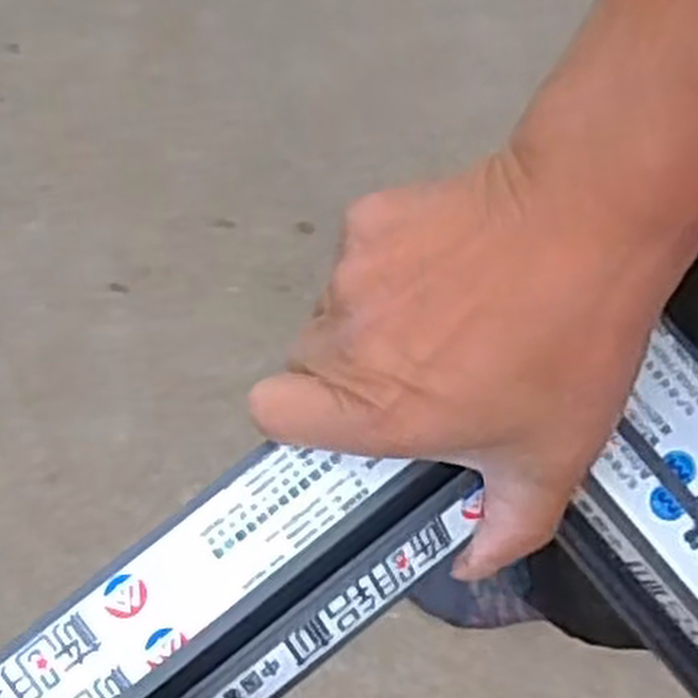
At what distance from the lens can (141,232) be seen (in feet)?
4.451

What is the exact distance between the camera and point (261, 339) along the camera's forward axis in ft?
4.387

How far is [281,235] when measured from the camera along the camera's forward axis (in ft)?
4.543

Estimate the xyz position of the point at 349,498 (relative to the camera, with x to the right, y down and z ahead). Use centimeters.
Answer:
(0.0, 5.3, 36.0)

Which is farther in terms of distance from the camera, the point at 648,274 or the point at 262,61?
the point at 262,61

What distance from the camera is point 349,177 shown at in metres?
1.425

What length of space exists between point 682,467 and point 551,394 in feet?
0.276

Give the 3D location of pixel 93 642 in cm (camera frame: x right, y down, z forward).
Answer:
(-8.7, 10.0, 33.6)

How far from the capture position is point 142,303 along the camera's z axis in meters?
1.327

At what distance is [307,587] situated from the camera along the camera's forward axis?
35.2 cm

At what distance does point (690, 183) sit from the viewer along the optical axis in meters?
0.297

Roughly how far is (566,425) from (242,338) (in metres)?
1.023

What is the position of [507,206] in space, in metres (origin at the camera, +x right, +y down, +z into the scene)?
(0.045, -0.041, 0.312)

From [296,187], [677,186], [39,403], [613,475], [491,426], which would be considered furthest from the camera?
[296,187]

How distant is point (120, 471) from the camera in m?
1.257

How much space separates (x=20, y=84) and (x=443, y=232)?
1.207 metres

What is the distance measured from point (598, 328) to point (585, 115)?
60mm

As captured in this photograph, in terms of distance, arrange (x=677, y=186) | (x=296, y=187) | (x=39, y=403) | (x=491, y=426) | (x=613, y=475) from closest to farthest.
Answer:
1. (x=677, y=186)
2. (x=491, y=426)
3. (x=613, y=475)
4. (x=39, y=403)
5. (x=296, y=187)

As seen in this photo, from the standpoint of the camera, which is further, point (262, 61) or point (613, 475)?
point (262, 61)

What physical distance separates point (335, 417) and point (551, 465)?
2.81 inches

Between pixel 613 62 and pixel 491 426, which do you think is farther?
pixel 491 426

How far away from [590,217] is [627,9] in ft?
0.184

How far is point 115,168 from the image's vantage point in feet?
4.519
